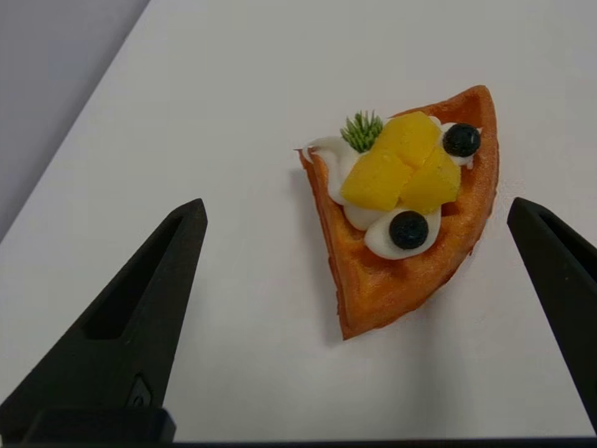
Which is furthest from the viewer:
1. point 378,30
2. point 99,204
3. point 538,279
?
point 99,204

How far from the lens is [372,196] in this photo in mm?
141

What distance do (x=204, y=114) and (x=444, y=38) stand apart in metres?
0.139

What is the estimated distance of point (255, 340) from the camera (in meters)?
0.190

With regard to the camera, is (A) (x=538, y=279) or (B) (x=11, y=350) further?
(B) (x=11, y=350)

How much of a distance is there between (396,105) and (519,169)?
0.068m

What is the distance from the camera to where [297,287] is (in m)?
0.191

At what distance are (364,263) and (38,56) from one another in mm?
220

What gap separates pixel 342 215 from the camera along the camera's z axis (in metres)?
0.159

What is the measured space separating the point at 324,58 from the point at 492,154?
4.63 inches

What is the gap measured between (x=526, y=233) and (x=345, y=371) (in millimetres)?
101

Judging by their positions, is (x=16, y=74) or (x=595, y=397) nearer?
(x=595, y=397)

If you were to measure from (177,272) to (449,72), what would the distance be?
0.561ft

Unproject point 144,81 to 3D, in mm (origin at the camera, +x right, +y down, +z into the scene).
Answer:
(-95, -88, 259)

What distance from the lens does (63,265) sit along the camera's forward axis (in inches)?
9.27

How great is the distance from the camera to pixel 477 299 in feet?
0.543

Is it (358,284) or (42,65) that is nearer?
(358,284)

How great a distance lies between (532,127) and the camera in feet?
0.588

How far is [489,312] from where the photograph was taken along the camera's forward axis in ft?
0.534

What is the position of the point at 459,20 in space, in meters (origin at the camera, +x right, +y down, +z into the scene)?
(0.086, -0.108, 0.207)

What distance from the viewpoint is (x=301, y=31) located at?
23.5cm

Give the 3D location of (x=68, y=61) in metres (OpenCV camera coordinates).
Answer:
(-0.137, -0.098, 0.253)

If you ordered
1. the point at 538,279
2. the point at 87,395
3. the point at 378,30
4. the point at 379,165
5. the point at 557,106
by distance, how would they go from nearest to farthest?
the point at 87,395 < the point at 538,279 < the point at 379,165 < the point at 557,106 < the point at 378,30
